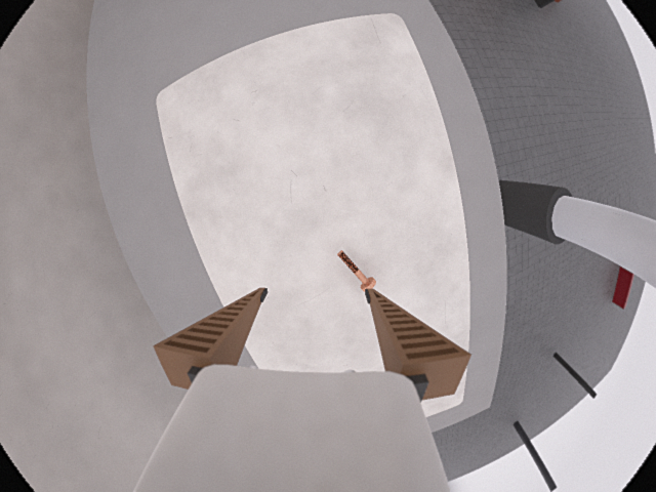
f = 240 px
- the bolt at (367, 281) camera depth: 26.5 cm.
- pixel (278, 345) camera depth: 30.6 cm.
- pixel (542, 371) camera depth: 132.7 cm.
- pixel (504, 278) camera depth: 28.2 cm.
